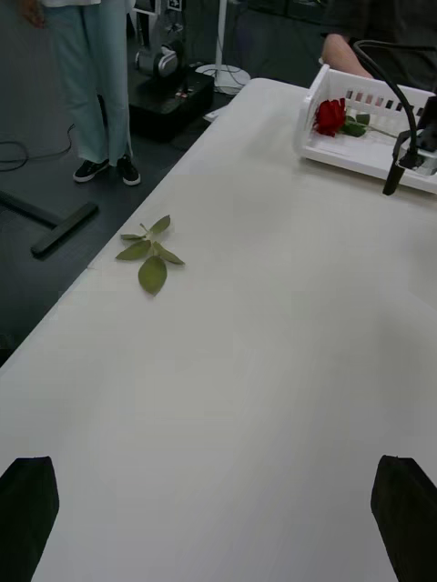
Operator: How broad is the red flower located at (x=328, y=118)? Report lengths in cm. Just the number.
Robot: 6.7
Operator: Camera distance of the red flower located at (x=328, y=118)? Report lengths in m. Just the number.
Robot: 0.834
